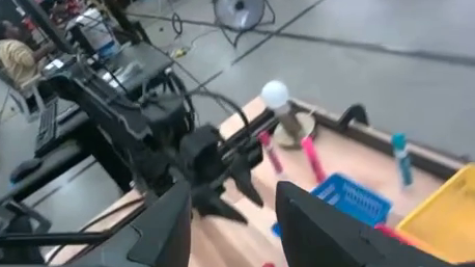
Q1. Not the length, the width: how wide is the white ball, in centimetres? Just the number.
A1. 5.0

Q2. what's the real distance the yellow bin located at (468, 225) to the white ball located at (275, 95)
(in centimetres) Just the number.
A2. 38.0

Q3. Let me know the depth of the yellow bin located at (468, 225). (in centimetres) Just the number.
A3. 46.6

Q4. What's the camera depth reading for the white ball, in centimetres? Just the number.
A4. 69.4

